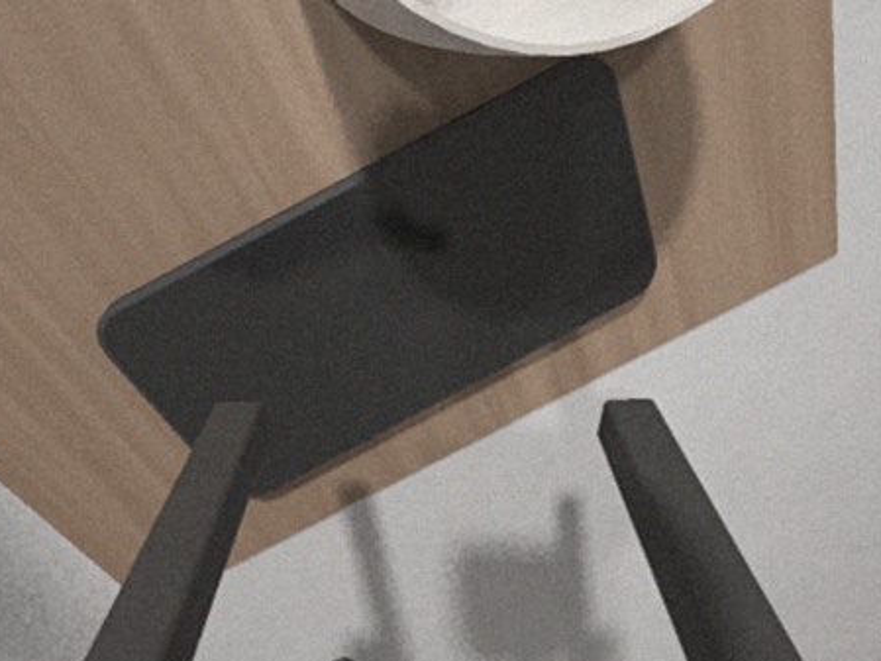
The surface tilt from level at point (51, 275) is 0°.
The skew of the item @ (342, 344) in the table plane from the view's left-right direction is 24°.
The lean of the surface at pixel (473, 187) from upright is 90°.
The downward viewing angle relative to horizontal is 62°.
